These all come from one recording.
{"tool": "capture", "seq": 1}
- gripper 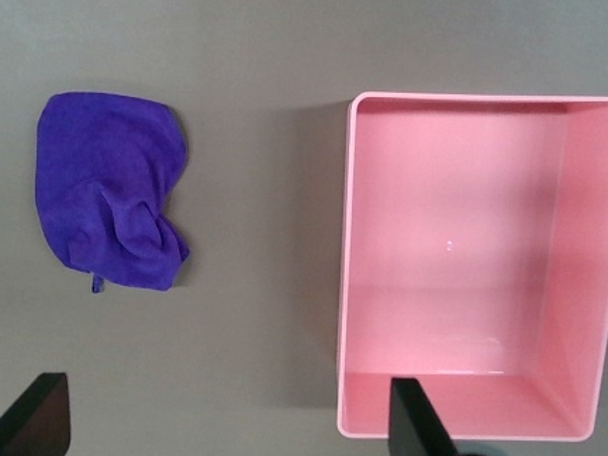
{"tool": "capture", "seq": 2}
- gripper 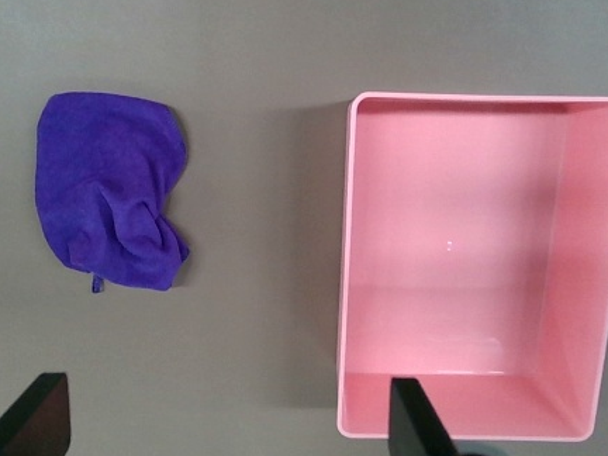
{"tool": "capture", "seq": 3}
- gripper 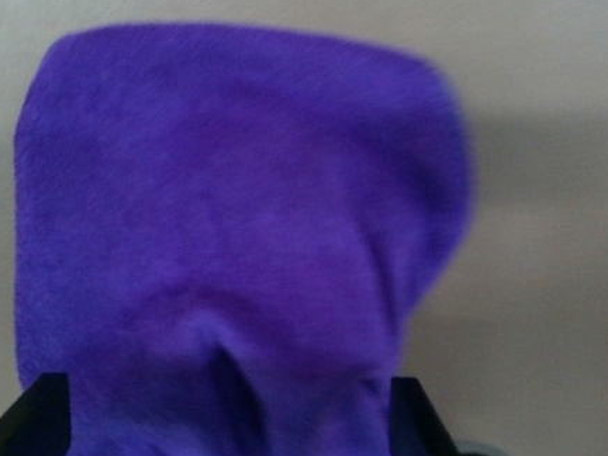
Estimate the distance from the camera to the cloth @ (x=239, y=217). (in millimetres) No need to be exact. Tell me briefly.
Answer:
Close to 173mm.
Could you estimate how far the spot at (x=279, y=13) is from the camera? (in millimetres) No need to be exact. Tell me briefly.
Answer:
Maybe 171mm.
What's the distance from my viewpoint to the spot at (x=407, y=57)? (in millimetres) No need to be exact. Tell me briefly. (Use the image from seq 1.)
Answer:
533mm or so.
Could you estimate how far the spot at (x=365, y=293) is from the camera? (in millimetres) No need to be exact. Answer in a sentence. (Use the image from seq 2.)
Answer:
It's about 599mm away.
